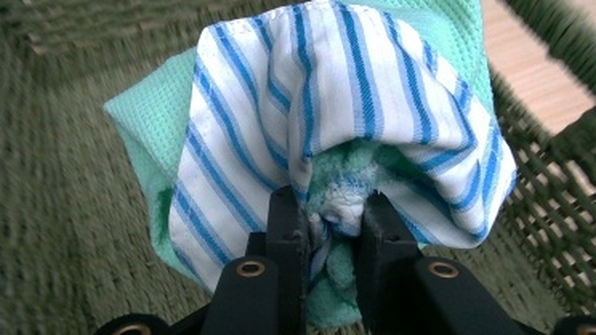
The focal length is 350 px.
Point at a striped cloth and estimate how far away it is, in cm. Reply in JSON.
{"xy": [321, 77], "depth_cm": 8.3}
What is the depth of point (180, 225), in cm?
10.4
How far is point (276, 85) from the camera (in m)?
0.094
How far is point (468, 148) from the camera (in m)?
0.084
